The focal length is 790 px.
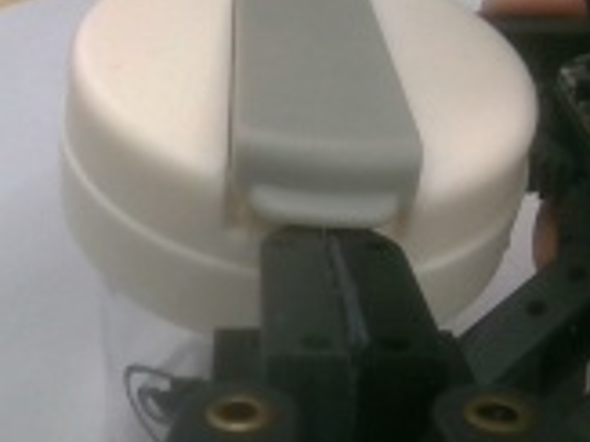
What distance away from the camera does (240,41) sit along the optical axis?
11.1cm

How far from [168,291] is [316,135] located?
0.028 meters

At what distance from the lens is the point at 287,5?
0.130 meters

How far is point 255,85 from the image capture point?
0.099 metres

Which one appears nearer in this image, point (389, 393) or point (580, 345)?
point (389, 393)

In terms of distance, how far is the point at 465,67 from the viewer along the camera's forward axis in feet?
0.402

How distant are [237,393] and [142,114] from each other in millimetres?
54

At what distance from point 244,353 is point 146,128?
41 millimetres

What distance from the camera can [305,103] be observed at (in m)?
0.098

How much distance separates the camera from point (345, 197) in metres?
0.094

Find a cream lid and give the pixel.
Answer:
(168, 114)

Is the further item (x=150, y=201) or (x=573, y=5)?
(x=573, y=5)

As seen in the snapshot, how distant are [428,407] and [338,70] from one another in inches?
1.95

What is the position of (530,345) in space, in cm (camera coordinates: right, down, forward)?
(3.3, 1.8, 11.3)

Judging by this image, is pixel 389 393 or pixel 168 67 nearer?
pixel 389 393

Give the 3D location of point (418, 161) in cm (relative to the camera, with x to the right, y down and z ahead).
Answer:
(1.4, -0.7, 9.4)

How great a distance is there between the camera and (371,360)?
0.251 feet

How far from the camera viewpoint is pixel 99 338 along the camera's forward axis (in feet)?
0.747
